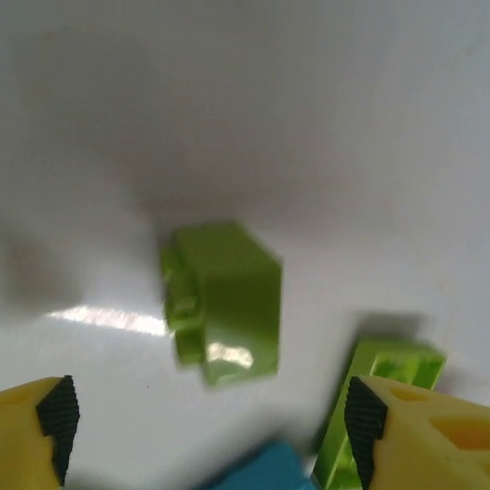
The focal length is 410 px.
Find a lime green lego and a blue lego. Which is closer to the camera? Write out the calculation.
Lime green lego: pixel (221, 277), depth ~ 8.8 cm
Blue lego: pixel (271, 472), depth ~ 14.4 cm
Depths: 8.8 < 14.4
Answer: lime green lego
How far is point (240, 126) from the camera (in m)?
0.109
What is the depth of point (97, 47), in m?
0.093
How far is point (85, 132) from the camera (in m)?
0.099
